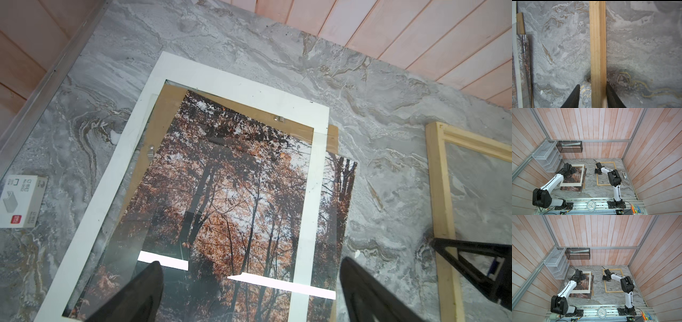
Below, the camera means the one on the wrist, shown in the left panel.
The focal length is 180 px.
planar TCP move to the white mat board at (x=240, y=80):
Left: 1.4 cm / up: 7.0 cm.
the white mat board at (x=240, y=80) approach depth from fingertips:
27.7 cm.
